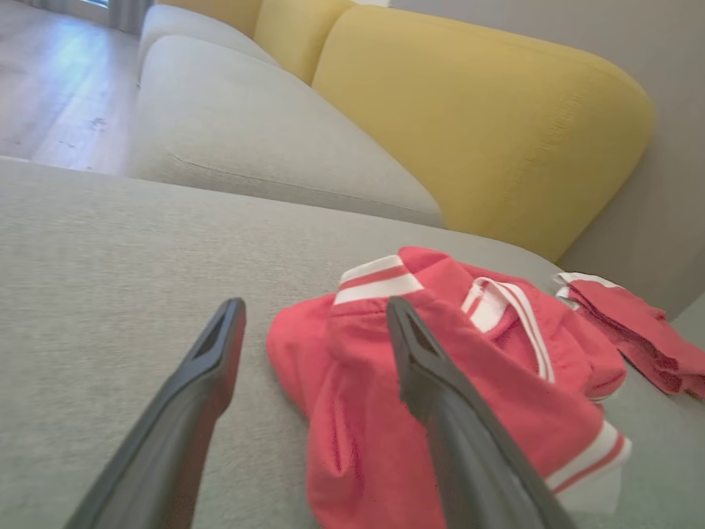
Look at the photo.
**whether the surface at [39, 20] is farther from the viewer than the surface at [134, 162]
(yes/no)**
yes

**the camera and the surface at [656, 205] more than 30 cm apart? (yes/no)**
yes

**Distance of the surface at [332, 77] relative to the surface at [39, 20]? Answer in centimeters.**
The estimated distance from the surface at [332, 77] to the surface at [39, 20] is 221.5 cm.

